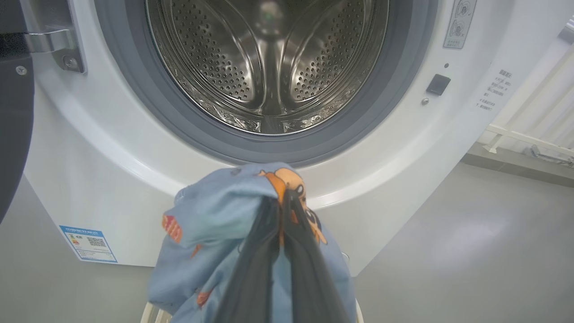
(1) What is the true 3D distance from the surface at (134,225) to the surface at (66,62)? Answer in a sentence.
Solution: The straight-line distance between the surface at (134,225) and the surface at (66,62) is 24.3 cm.
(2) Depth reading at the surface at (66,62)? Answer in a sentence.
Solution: The camera is separated from the surface at (66,62) by 20.9 cm.
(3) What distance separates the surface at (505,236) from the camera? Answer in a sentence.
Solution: The surface at (505,236) has a depth from the camera of 87.1 cm.
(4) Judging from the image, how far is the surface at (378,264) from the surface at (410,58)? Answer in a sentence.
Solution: From the surface at (378,264) to the surface at (410,58) it is 54.6 cm.
